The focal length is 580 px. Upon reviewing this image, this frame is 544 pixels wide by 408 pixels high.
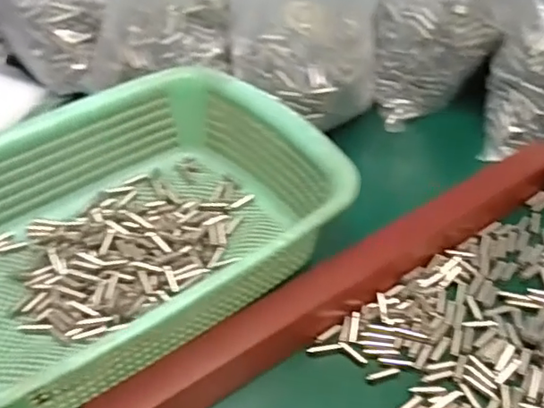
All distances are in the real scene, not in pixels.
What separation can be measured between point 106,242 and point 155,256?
3.9 centimetres

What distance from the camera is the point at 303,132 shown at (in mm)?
429

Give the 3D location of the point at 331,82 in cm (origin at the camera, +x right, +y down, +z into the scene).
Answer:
(4.8, -9.6, 48.9)

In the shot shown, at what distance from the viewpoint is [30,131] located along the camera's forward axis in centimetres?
45.1

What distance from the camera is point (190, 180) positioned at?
1.621 ft

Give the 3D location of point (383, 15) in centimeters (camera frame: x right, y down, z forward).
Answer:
(9.9, -16.4, 54.4)

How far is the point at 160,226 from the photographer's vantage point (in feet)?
1.472

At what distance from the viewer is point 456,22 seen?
1.681ft

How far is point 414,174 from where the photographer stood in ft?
2.035

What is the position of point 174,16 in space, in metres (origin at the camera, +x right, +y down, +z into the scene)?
(-0.082, -0.153, 0.510)

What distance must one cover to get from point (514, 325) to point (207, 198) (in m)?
0.249

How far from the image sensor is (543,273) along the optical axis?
16.47 inches

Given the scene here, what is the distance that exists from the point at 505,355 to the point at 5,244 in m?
0.366

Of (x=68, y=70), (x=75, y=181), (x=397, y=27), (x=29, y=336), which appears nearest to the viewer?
(x=29, y=336)

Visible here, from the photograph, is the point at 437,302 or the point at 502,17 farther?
the point at 502,17

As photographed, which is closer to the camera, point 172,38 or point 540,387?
point 540,387

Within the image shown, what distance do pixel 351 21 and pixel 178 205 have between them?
0.692 feet

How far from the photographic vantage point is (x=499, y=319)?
0.389 meters

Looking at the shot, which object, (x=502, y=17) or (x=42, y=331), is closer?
(x=42, y=331)

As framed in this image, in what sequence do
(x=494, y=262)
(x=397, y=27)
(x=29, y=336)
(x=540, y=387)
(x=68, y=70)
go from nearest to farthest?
(x=540, y=387) → (x=29, y=336) → (x=494, y=262) → (x=397, y=27) → (x=68, y=70)

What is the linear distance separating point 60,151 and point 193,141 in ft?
0.365

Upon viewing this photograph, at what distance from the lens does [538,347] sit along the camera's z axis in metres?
0.371
